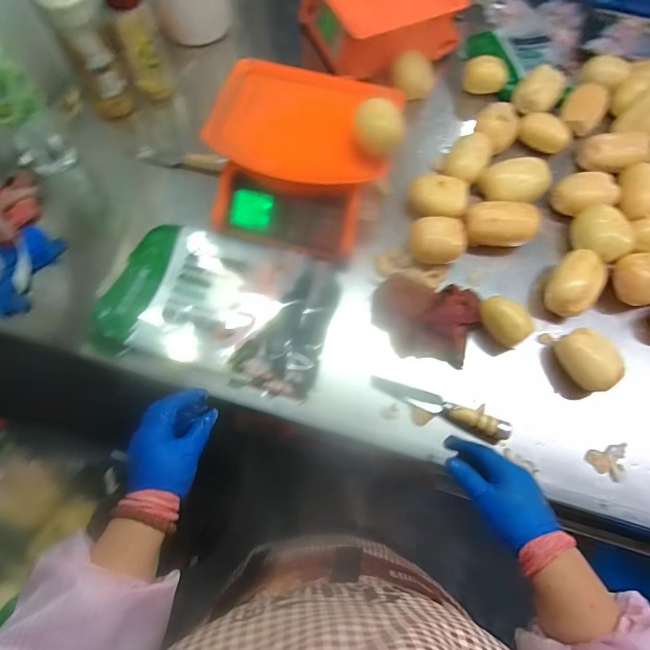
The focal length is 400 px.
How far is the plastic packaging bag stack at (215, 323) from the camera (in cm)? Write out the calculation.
Opposite edges: (106, 289), (324, 344)
Real span: about 35.1 cm
Span in the image = sqrt((324 - 106)^2 + (344 - 289)^2) = 225 px
Depth = focal length * real span / span in the image = 400 * 35.1 / 225 = 62.4 cm
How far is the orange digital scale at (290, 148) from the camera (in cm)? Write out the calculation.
Opposite edges: (202, 128), (384, 175)
Real span: about 30.6 cm
Span in the image = sqrt((384 - 202)^2 + (175 - 128)^2) = 188 px
Depth = focal length * real span / span in the image = 400 * 30.6 / 188 = 65.1 cm
